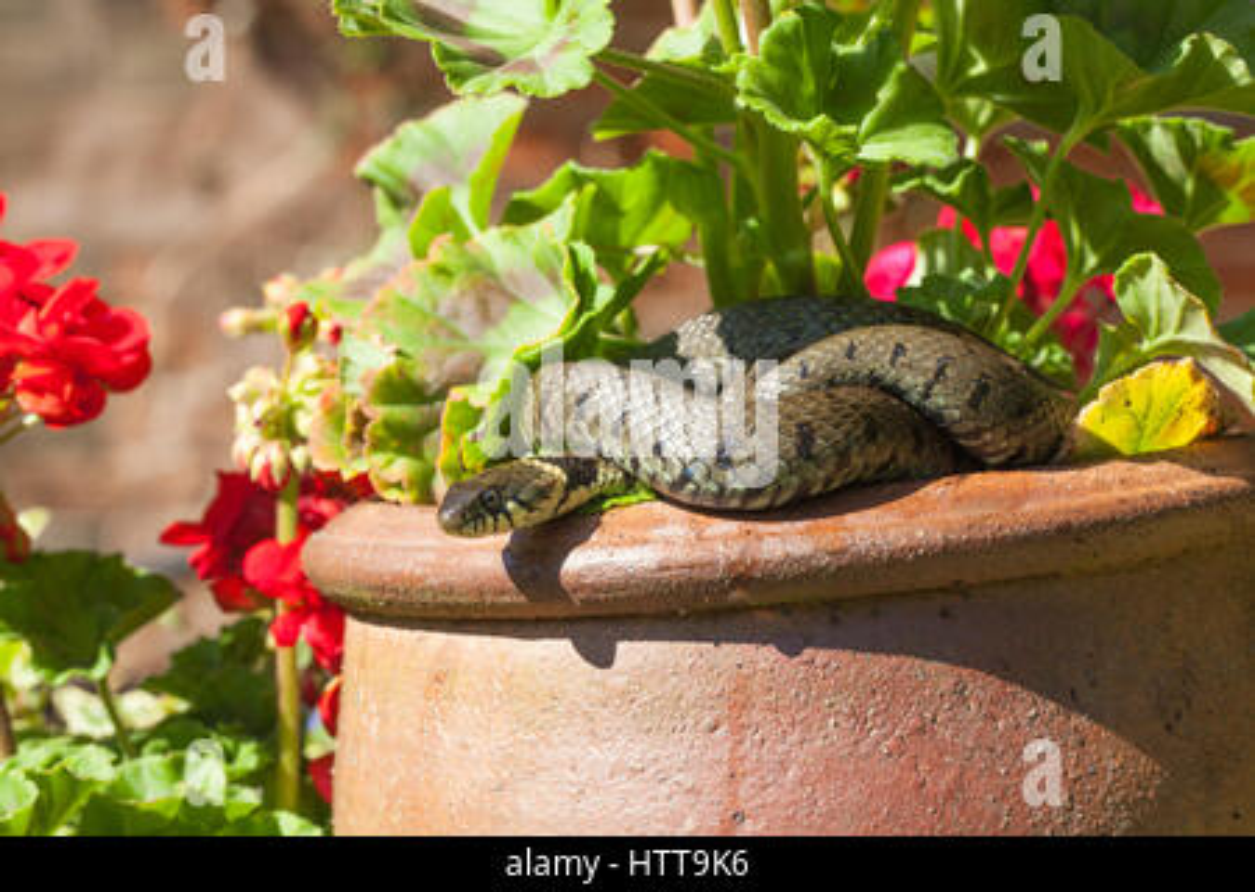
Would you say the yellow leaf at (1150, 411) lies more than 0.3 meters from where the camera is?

Yes.

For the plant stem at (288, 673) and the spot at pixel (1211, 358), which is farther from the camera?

The plant stem at (288, 673).

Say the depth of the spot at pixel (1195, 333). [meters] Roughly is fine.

About 0.54 meters.

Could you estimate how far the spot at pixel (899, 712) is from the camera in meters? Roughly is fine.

About 0.51 meters.

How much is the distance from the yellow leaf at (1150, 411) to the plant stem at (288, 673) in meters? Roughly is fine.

About 0.27 meters.

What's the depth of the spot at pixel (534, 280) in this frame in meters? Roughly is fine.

About 0.59 meters.

